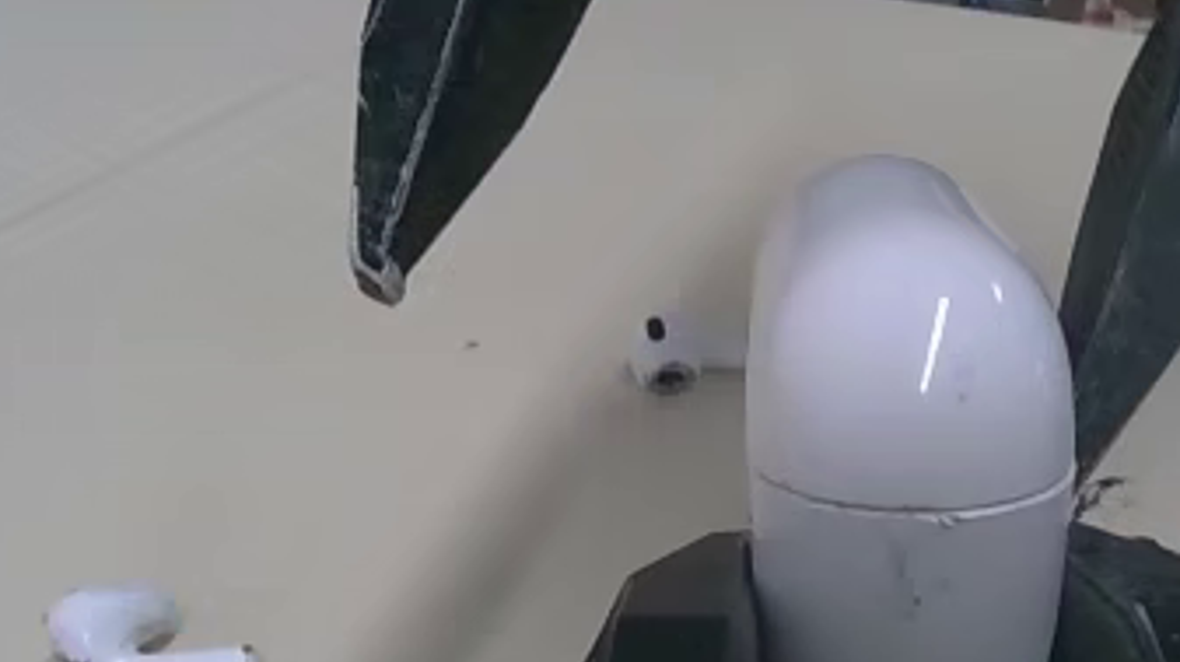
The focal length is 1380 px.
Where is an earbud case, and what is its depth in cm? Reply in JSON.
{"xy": [901, 411], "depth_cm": 7.8}
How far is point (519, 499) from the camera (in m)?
0.254
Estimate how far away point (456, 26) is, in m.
0.113
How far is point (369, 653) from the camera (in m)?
0.216
